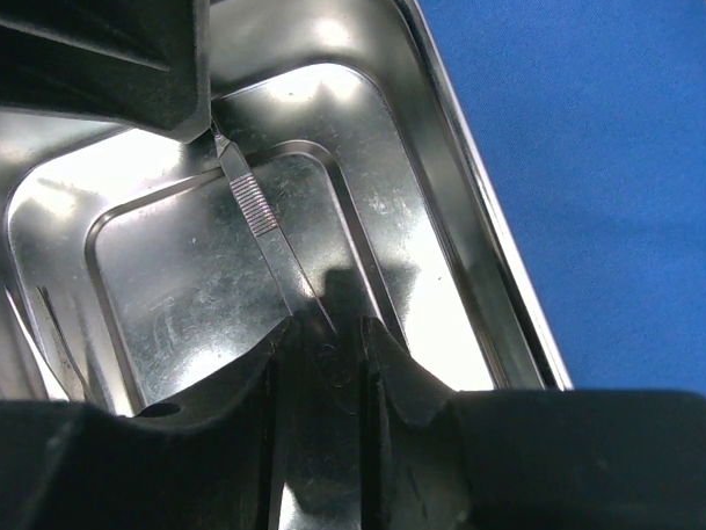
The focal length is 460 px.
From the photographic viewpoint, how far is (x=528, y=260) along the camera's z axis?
0.507 ft

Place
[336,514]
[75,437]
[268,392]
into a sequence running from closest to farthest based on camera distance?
[75,437], [268,392], [336,514]

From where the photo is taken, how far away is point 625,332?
0.500 feet

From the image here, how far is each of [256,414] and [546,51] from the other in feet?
0.510

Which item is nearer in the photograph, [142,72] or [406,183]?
[142,72]

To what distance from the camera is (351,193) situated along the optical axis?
157 mm

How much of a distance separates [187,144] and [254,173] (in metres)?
0.026

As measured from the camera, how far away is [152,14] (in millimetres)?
101

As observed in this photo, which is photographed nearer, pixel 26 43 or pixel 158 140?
pixel 26 43

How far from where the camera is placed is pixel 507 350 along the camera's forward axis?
13.9 cm

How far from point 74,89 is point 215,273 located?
0.066 m

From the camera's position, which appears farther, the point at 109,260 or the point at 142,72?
the point at 109,260

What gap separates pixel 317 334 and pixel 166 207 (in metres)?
0.068

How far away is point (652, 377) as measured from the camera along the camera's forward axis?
0.151 metres

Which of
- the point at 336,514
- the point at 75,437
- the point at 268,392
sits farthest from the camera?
the point at 336,514

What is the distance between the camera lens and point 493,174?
15.8cm

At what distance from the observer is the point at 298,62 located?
157mm

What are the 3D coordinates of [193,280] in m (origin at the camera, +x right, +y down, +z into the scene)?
(-0.054, 0.005, 0.154)

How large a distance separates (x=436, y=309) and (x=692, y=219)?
0.308 feet

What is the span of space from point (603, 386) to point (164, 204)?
161mm

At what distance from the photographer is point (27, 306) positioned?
0.154 metres

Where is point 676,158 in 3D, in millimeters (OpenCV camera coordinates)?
(112, -37, 158)

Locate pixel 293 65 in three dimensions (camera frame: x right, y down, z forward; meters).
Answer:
(-0.020, -0.069, 0.158)
